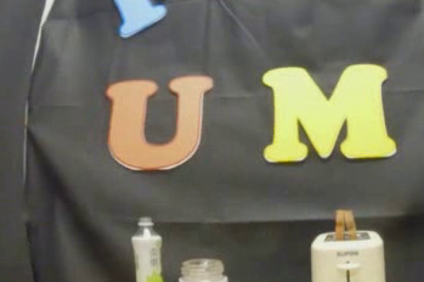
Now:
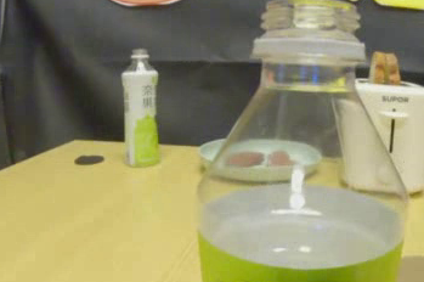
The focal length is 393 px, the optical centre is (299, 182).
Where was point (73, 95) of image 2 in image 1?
[92, 249]
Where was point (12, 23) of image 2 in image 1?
[34, 175]
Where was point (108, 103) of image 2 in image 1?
[122, 260]
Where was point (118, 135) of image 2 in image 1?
out of view
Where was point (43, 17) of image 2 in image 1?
[61, 173]
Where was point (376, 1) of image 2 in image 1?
[344, 155]
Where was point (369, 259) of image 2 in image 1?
out of view
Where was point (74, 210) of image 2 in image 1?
out of view
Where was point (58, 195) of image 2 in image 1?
out of view
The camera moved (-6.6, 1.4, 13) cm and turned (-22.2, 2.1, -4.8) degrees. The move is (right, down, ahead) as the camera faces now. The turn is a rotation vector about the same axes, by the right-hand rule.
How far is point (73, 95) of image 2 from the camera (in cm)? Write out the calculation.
Match in image 1: (92, 249)
Lens distortion: too large to triangulate
Estimated depth ≈ 77.7 cm
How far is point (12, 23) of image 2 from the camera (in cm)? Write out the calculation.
Match in image 1: (34, 175)
Lens distortion: too large to triangulate
Estimated depth ≈ 65.4 cm
